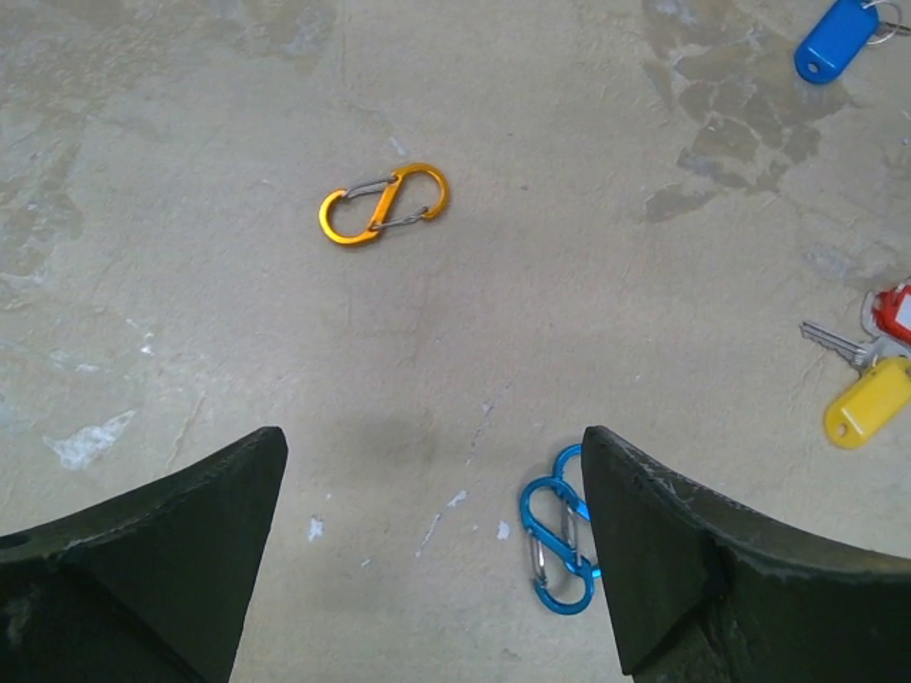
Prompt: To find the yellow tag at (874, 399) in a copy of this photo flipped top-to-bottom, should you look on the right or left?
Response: right

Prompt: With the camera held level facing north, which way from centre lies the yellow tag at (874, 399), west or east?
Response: east

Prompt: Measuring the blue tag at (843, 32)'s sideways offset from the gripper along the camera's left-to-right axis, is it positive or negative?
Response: positive

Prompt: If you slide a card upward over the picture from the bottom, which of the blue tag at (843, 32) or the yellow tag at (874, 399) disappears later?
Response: the blue tag

